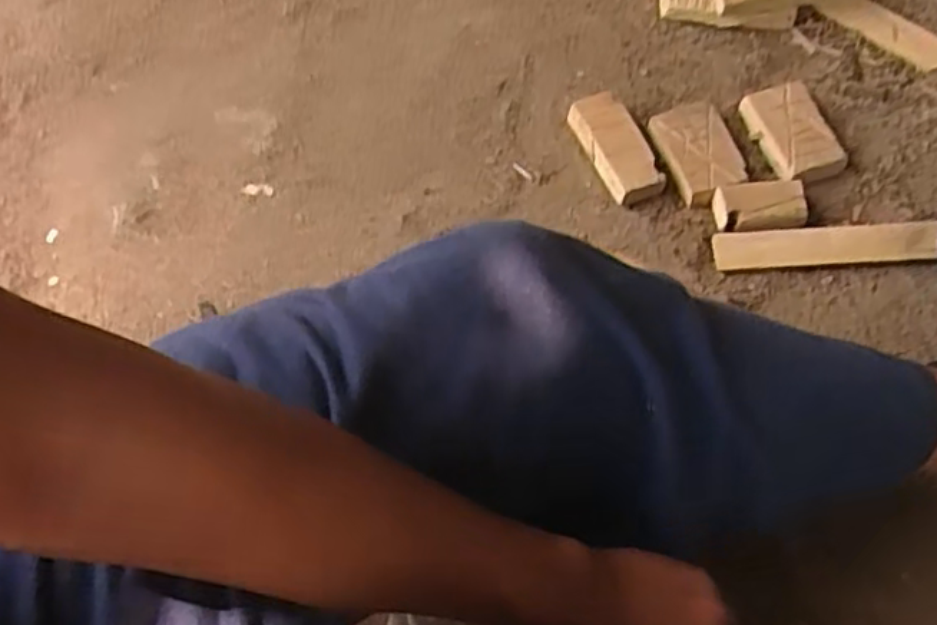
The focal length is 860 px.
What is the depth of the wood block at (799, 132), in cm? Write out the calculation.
Edges: (763, 89), (819, 180)
True size ≈ 9.2 cm
Size in pixels = sqrt((819 - 763)^2 + (180 - 89)^2) = 107 px
Depth = focal length * true size / size in pixels = 860 * 9.2 / 107 = 73.9 cm
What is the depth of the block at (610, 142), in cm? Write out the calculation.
Edges: (586, 97), (647, 199)
True size ≈ 10.2 cm
Size in pixels = sqrt((647 - 586)^2 + (199 - 97)^2) = 119 px
Depth = focal length * true size / size in pixels = 860 * 10.2 / 119 = 73.7 cm
